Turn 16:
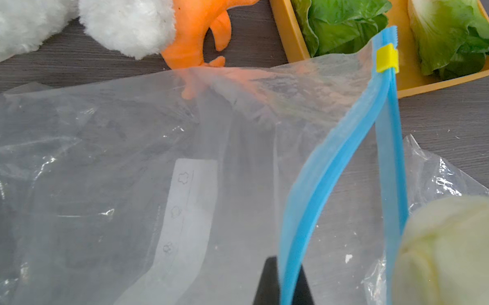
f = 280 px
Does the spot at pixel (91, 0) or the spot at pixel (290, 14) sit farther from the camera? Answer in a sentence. In this photo, of the spot at pixel (91, 0) and the spot at pixel (290, 14), the more distant one is the spot at pixel (290, 14).
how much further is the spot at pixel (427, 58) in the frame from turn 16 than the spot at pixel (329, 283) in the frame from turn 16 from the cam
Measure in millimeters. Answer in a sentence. Seen from the camera, the spot at pixel (427, 58) in the frame from turn 16 lies further off than the spot at pixel (329, 283) in the frame from turn 16 by about 59 mm.
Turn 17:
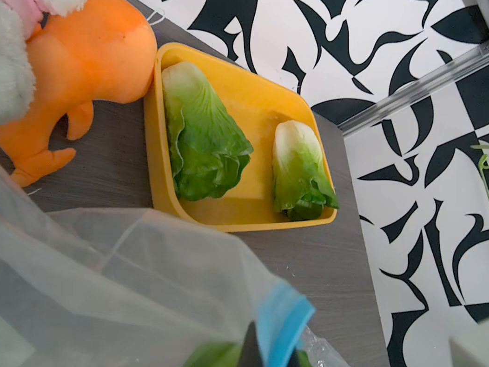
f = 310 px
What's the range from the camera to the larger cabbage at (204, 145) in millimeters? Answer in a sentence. In this image, the depth of the larger cabbage at (204, 145) is roughly 342 mm.
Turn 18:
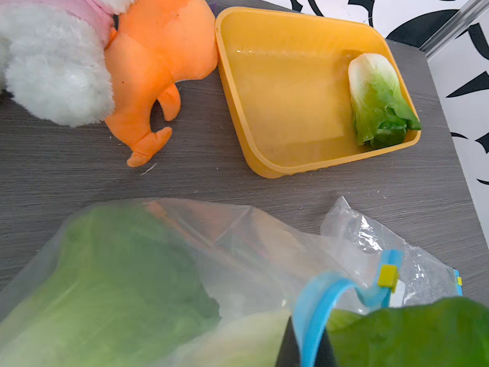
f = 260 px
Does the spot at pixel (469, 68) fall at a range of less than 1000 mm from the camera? Yes
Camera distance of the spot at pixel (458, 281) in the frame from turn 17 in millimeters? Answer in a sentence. The spot at pixel (458, 281) in the frame from turn 17 has a depth from the camera of 635 mm.
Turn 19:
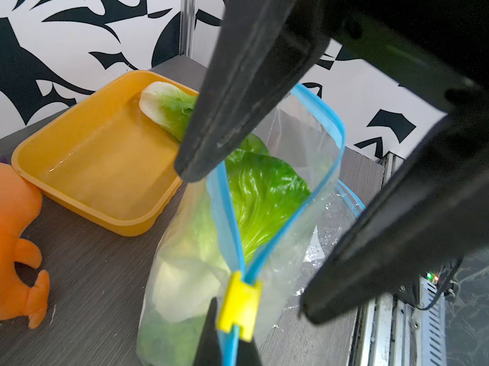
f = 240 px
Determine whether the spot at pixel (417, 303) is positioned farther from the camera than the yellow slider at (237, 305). Yes
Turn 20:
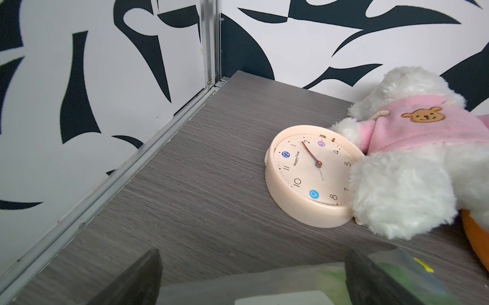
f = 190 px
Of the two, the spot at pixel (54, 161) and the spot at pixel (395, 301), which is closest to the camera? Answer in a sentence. The nearer to the camera, of the spot at pixel (54, 161) and the spot at pixel (395, 301), is the spot at pixel (395, 301).
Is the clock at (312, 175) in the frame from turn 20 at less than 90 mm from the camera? No
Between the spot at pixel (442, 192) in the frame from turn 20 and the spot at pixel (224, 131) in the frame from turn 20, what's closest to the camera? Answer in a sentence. The nearer to the camera, of the spot at pixel (442, 192) in the frame from turn 20 and the spot at pixel (224, 131) in the frame from turn 20, is the spot at pixel (442, 192) in the frame from turn 20.
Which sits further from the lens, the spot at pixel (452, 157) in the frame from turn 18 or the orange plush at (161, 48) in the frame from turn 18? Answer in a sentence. Of the orange plush at (161, 48) in the frame from turn 18 and the spot at pixel (452, 157) in the frame from turn 18, the one with the larger depth is the spot at pixel (452, 157) in the frame from turn 18.
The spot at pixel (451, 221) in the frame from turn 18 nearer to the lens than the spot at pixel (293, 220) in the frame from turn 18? No
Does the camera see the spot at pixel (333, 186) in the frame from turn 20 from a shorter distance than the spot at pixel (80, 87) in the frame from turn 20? Yes
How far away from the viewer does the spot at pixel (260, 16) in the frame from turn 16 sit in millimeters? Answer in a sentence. The distance from the camera to the spot at pixel (260, 16) in the frame from turn 16 is 365 mm.
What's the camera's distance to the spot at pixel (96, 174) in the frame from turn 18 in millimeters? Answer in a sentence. The camera's distance to the spot at pixel (96, 174) in the frame from turn 18 comes out to 349 mm.
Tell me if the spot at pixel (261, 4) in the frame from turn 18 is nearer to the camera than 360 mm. No
